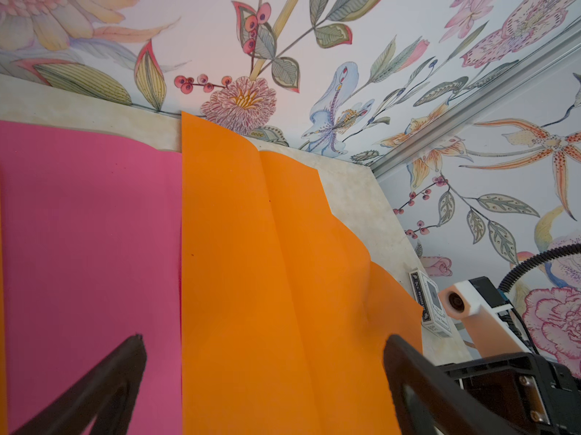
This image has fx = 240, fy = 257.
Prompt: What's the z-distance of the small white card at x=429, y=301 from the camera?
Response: It's 42.7 centimeters away.

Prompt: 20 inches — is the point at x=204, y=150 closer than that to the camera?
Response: Yes.

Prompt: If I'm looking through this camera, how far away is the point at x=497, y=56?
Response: That's 43.1 centimeters.

